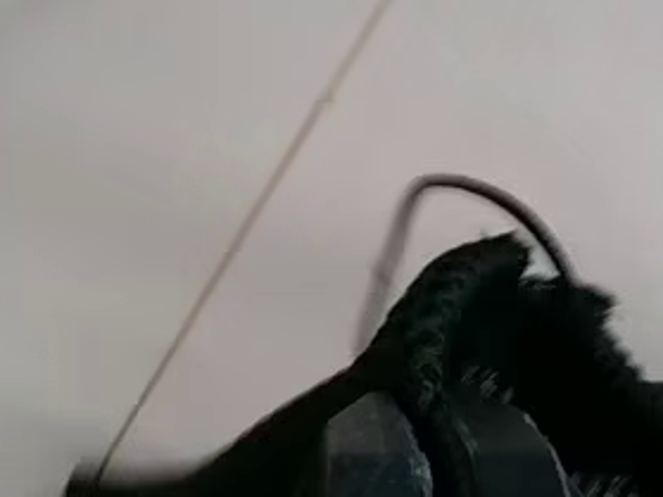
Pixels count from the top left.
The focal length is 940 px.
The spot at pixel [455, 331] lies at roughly 10.6 cm from the camera.
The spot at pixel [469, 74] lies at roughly 44.5 cm from the camera.
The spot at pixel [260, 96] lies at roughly 40.3 cm from the camera.
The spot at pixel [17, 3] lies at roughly 41.2 cm from the camera.
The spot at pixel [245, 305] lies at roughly 32.3 cm from the camera.
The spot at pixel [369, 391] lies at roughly 9.6 cm from the camera.
